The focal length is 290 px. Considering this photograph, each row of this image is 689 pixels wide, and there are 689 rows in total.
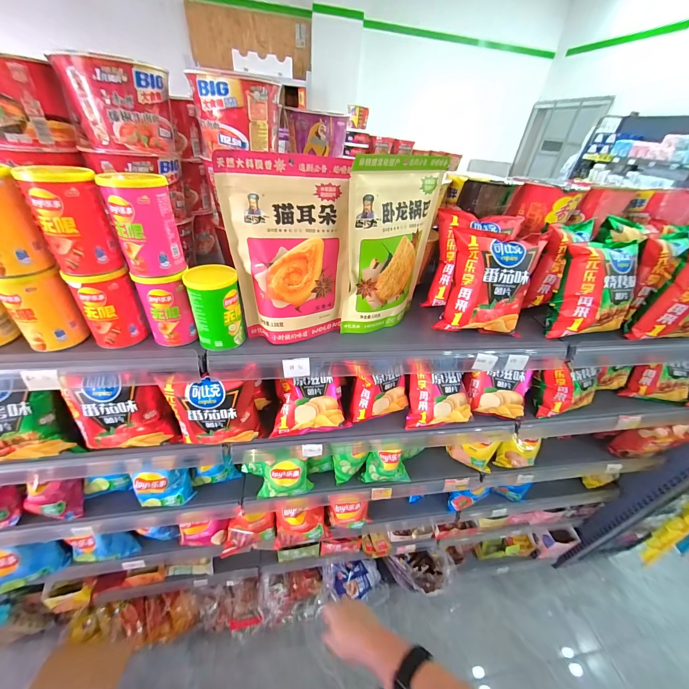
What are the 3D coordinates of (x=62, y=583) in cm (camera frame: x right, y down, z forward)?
(-77.8, 66.0, 80.7)

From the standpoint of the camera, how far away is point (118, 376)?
46.2 centimetres

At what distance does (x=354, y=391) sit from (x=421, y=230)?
0.342m

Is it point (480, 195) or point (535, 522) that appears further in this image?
point (535, 522)

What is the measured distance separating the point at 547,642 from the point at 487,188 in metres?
1.676

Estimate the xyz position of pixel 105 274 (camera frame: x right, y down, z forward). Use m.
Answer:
(-0.308, -0.091, 0.377)

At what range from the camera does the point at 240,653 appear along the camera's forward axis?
104.0cm

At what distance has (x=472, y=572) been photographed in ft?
4.265

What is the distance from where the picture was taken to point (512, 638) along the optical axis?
1.187 metres

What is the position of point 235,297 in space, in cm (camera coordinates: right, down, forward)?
(-15.6, -6.7, 41.8)

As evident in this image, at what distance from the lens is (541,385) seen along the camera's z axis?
0.705 m

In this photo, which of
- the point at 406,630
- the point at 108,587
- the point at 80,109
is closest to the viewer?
the point at 80,109

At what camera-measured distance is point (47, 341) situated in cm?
39.9

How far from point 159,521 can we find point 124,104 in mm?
850

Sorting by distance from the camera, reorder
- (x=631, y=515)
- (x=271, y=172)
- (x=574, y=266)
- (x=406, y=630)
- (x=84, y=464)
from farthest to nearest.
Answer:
(x=406, y=630) → (x=631, y=515) → (x=84, y=464) → (x=574, y=266) → (x=271, y=172)

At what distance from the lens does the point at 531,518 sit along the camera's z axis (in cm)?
113.3

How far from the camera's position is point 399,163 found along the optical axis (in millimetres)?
397

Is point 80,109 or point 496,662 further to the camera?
point 496,662

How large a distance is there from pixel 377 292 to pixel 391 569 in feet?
3.892

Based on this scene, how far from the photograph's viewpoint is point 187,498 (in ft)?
2.203

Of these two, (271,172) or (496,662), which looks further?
(496,662)

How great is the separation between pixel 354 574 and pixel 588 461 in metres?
0.951

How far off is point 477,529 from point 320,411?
0.945 metres
